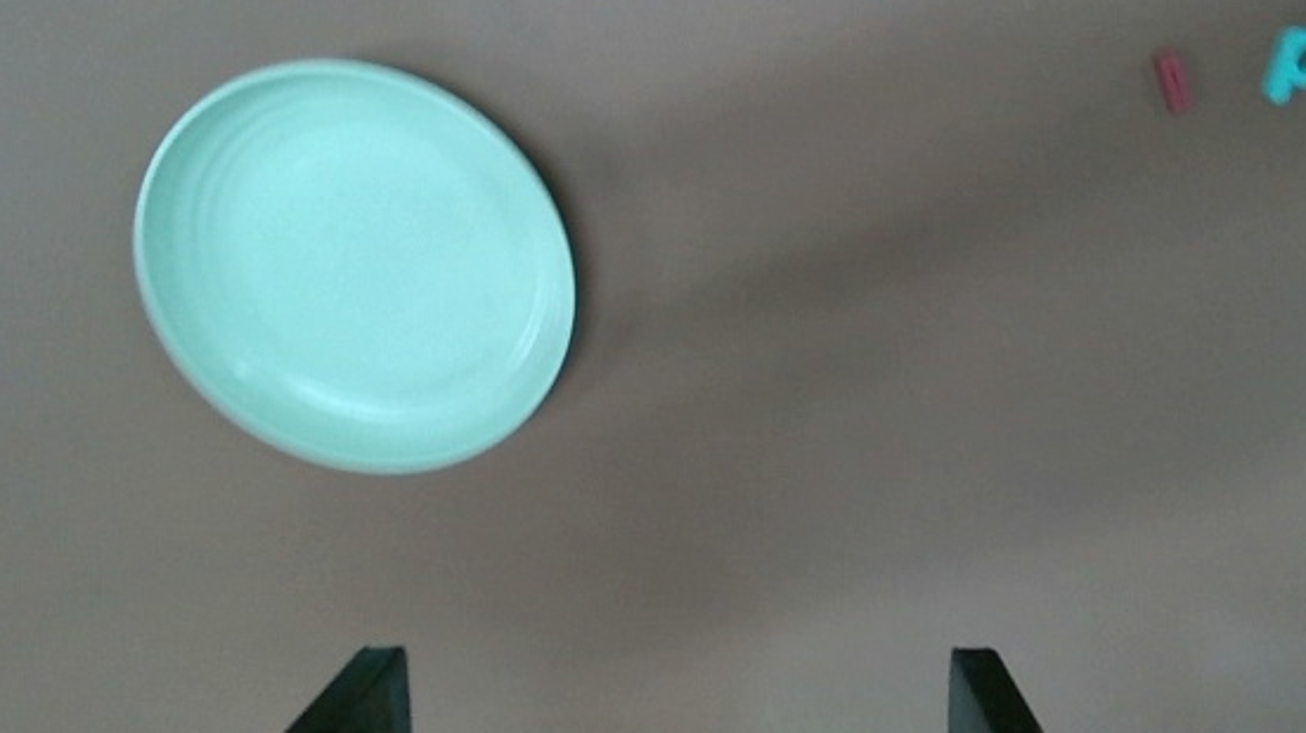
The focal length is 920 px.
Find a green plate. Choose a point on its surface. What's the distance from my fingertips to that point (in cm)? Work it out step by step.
Where the fingertips would meet: pixel (680, 666), depth: about 16.4 cm
Green plate: pixel (356, 263), depth: about 43.0 cm
Forward = object depth - fingertip depth = 43.0 - 16.4 = 26.6 cm
Right of the fingertips: about -17.0 cm
Down from the fingertips: about -8.9 cm
Total distance = sqrt(forward^2 + right^2 + down^2) = sqrt(26.6^2 + (-17.0)^2 + (-8.9)^2) = 32.8 cm
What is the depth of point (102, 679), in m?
0.527
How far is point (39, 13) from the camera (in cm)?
38.9
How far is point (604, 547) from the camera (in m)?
0.501
